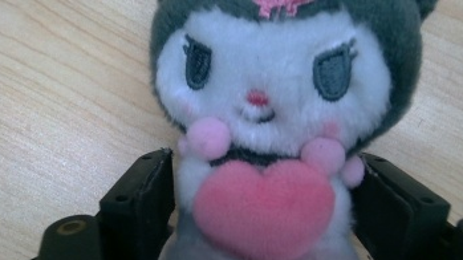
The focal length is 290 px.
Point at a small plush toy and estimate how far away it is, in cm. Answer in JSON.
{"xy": [287, 74], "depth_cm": 6.3}
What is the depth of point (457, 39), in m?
0.113
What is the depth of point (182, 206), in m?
0.063
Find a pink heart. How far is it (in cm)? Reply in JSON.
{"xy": [263, 210], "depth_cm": 6.2}
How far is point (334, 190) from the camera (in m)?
0.060
